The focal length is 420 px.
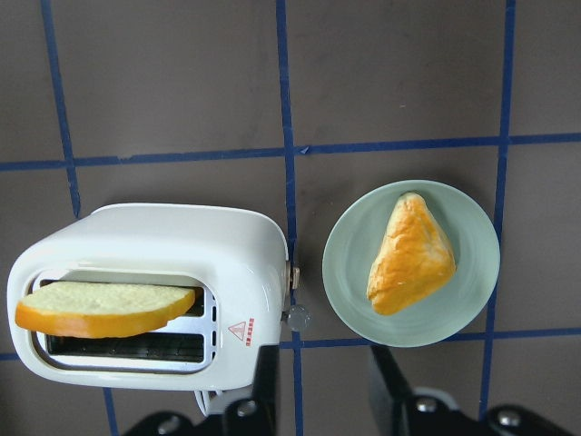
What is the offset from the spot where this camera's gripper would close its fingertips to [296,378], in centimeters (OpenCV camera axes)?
(-1.0, 15.3, 38.7)

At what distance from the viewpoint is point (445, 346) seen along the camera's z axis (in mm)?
526

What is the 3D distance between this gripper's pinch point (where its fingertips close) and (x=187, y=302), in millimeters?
195

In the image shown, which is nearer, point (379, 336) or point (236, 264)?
point (236, 264)

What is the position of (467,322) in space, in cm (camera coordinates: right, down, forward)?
(19.9, 12.5, 48.5)

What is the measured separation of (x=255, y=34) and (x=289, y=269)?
251 millimetres

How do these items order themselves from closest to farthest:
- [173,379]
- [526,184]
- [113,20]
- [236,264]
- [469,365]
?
1. [236,264]
2. [173,379]
3. [113,20]
4. [526,184]
5. [469,365]

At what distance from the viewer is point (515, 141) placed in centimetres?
44.2

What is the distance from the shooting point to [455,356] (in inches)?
20.84

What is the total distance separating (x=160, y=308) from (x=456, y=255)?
32.7cm

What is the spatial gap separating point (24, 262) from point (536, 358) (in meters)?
0.57

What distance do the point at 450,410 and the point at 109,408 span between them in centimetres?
59.1

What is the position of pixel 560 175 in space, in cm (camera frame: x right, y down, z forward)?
(28.5, -4.3, 45.1)

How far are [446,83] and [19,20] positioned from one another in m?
0.44

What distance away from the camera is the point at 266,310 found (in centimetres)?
34.6

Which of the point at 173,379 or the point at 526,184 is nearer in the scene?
the point at 173,379

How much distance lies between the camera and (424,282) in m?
0.44

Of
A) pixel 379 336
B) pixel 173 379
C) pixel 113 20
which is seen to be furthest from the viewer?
pixel 379 336

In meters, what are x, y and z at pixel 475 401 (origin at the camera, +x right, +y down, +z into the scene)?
(0.234, 0.242, 0.545)

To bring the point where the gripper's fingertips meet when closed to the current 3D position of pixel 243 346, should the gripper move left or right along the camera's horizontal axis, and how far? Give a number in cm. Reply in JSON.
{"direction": "left", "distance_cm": 5.4}

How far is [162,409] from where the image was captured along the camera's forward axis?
57.4 centimetres

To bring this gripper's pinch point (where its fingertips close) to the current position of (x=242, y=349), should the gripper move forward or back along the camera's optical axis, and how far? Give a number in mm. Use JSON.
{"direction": "forward", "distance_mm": 186}

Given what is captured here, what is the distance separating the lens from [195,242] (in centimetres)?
33.6

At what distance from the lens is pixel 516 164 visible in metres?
0.45

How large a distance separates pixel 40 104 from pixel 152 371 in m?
0.31

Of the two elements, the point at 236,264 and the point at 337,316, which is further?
the point at 337,316

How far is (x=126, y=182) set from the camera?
1.564ft
